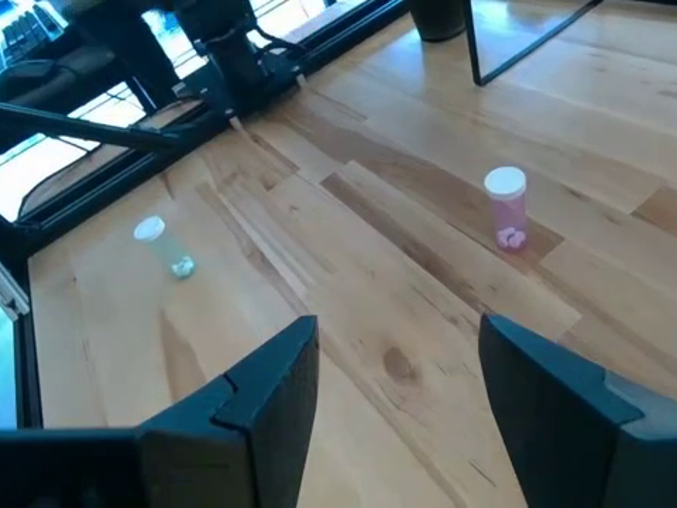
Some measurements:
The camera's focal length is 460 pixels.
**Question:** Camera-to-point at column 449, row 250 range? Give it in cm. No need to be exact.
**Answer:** 35

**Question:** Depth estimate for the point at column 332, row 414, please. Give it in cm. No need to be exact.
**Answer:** 30

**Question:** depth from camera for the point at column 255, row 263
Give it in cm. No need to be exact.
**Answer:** 42

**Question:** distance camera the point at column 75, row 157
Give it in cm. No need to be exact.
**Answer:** 70

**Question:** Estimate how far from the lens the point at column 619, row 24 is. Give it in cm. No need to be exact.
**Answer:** 47

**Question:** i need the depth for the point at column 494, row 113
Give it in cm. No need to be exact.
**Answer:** 45

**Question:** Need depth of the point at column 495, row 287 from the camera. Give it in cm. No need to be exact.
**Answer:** 32

